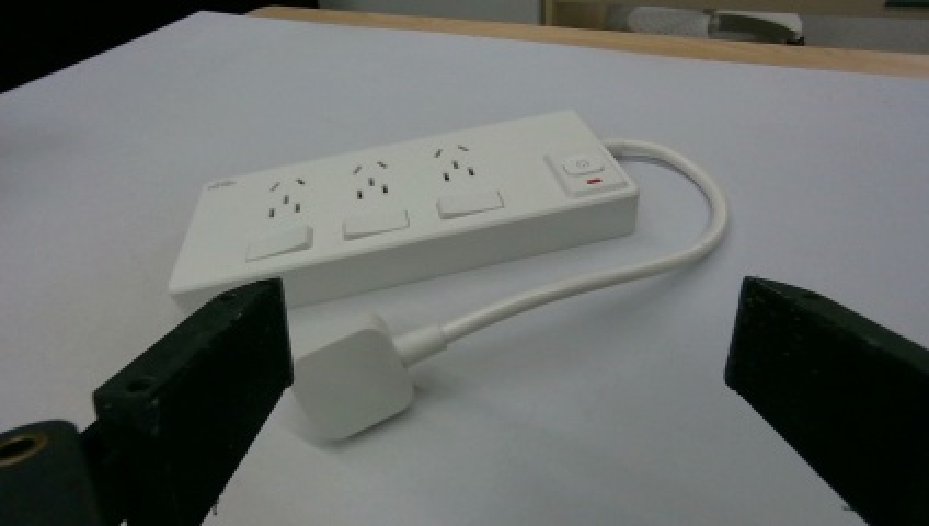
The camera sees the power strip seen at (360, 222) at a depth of 22 cm.
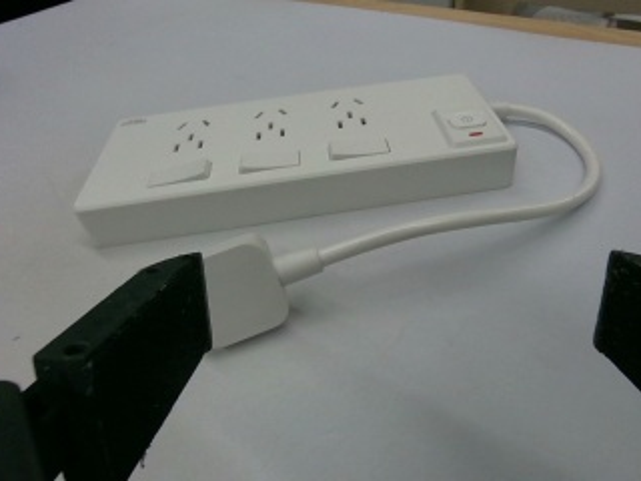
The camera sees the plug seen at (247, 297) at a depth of 16 cm.
